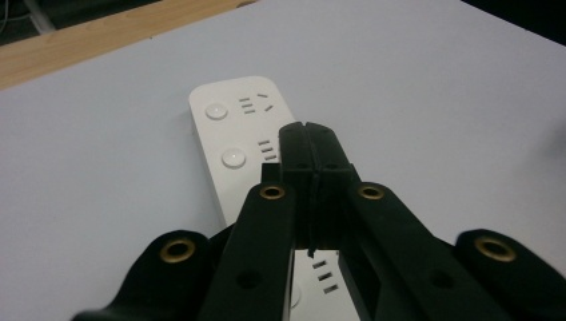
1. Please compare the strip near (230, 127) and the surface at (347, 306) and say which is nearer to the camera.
The surface at (347, 306).
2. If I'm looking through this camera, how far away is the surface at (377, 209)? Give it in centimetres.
About 7.1 centimetres.
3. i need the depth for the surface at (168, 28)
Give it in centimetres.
About 34.0 centimetres.
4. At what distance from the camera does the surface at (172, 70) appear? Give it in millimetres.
About 275 millimetres.
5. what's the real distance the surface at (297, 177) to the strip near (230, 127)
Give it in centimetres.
About 12.4 centimetres.
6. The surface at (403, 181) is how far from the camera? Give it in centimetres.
About 22.3 centimetres.
